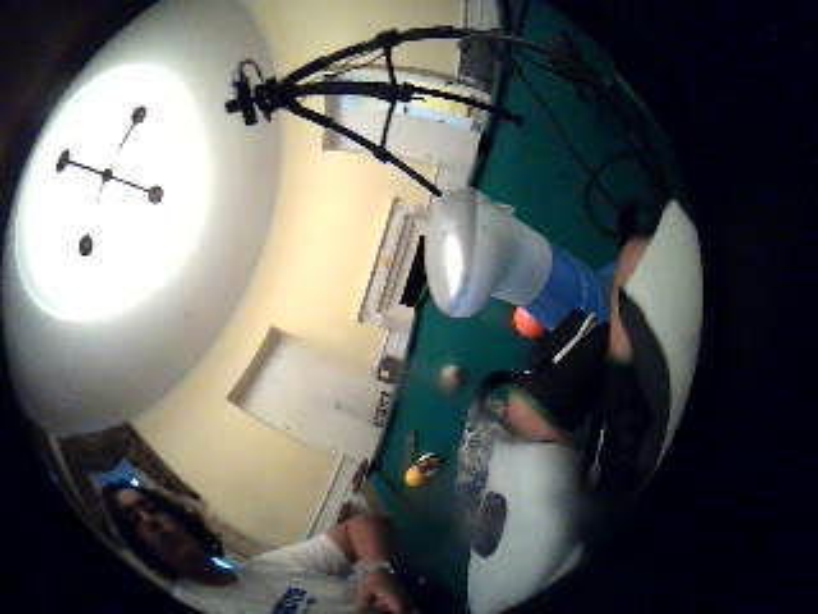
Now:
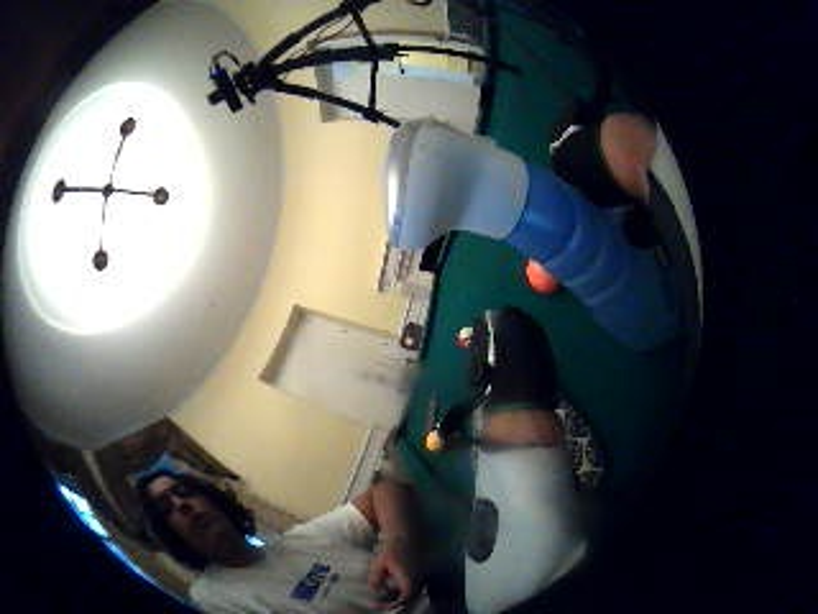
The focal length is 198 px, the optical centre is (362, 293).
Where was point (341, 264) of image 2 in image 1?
[324, 291]
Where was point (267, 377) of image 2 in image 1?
[235, 398]
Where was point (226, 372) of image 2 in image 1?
[194, 386]
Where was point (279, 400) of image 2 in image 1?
[247, 423]
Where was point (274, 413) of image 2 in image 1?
[240, 436]
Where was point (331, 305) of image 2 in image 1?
[309, 331]
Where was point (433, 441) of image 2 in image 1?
[412, 476]
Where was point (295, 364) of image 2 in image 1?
[266, 388]
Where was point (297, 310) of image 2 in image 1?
[274, 332]
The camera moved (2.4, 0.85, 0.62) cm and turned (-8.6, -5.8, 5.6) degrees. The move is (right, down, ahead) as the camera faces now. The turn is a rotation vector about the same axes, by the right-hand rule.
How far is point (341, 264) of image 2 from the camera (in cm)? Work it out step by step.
In image 1: (324, 291)
Lens distortion: small
With the camera's turn undone = (324, 291) rotated by (8.6, 5.8, -5.6) degrees = (343, 264)
Disparity in x = 343 - 341 = 2 px, too small to triangulate
Estimated depth ≈ 335.0 cm
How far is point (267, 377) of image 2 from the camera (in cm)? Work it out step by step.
In image 1: (235, 398)
Lens distortion: too large to triangulate
Estimated depth ≈ 296.8 cm
